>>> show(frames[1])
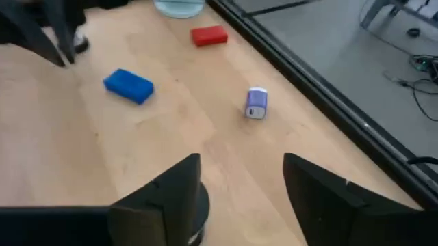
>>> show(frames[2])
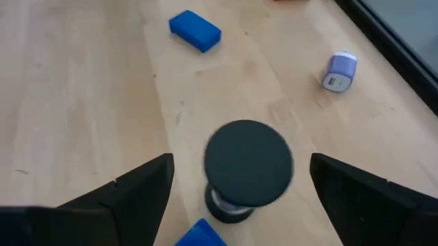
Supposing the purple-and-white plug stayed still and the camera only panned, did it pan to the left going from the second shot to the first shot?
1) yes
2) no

2

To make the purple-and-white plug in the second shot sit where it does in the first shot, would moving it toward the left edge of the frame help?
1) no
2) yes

2

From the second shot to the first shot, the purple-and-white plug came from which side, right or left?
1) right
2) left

1

